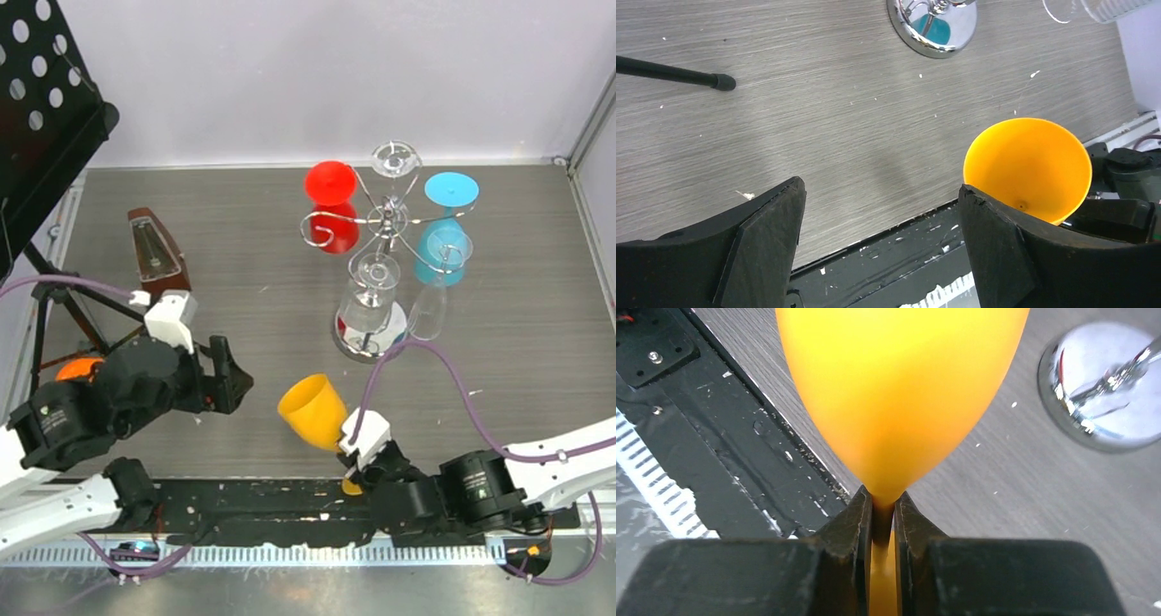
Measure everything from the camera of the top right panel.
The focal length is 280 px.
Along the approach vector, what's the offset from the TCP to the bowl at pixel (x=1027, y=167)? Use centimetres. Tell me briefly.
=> Close to 5.4cm.
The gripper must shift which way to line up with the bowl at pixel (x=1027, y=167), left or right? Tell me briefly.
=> Right, judging by the image.
